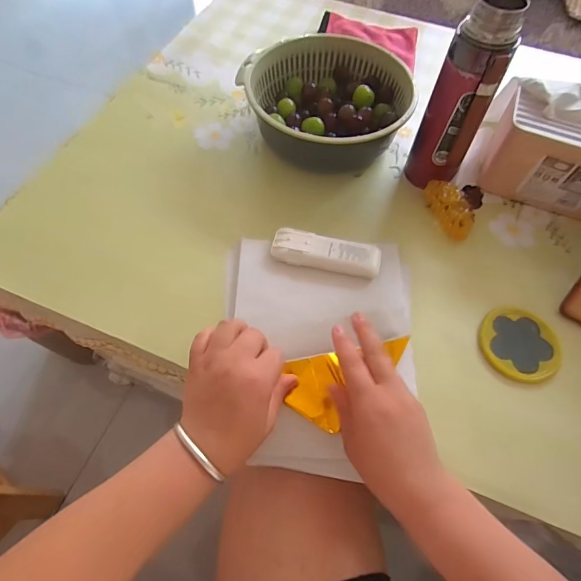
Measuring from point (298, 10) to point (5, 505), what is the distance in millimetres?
992

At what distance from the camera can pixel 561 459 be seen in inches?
14.92

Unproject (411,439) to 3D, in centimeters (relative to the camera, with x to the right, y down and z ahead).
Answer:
(9.5, 11.7, 30.9)

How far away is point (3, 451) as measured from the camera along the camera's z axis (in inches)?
34.28

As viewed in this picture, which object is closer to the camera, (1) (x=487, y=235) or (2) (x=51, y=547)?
(2) (x=51, y=547)

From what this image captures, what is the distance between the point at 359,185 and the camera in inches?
21.47

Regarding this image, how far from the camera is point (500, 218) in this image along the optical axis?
51.6 centimetres

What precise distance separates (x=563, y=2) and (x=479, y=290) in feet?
3.188

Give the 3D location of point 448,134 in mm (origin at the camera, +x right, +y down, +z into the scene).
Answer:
(190, -186, 470)

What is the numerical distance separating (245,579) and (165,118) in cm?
59.7

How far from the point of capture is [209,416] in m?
0.314

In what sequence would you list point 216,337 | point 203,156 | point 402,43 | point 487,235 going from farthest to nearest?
point 402,43
point 203,156
point 487,235
point 216,337

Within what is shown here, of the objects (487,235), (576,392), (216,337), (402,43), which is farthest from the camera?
(402,43)

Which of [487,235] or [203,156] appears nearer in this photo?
[487,235]

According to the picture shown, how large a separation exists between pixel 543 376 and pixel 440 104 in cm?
32.1

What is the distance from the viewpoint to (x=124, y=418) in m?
0.868

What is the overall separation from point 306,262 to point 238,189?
0.539 feet

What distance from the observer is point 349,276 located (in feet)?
1.471

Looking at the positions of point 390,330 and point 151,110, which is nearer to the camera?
point 390,330

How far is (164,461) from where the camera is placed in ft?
1.011

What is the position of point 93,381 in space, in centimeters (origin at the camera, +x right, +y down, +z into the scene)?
(-49.4, 22.9, 98.4)

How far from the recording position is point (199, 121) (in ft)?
1.948

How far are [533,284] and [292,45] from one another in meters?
0.469
